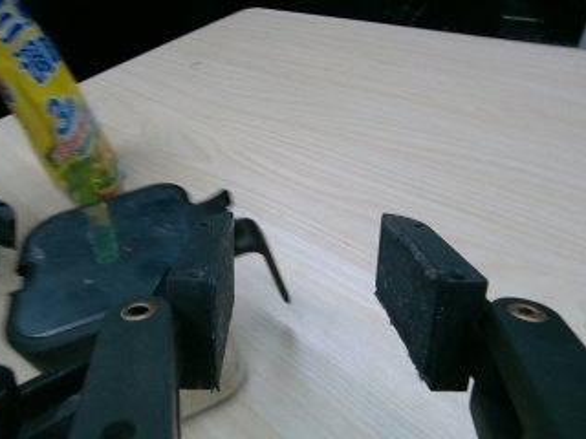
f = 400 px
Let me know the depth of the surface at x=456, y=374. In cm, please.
about 7.7 cm
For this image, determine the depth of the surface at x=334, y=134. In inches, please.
about 14.2 in
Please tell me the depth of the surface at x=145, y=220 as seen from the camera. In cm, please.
about 16.8 cm
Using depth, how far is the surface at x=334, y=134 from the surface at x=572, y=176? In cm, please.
about 18.1 cm
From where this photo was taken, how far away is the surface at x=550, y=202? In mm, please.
about 275 mm
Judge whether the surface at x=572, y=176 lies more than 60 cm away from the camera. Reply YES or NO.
NO
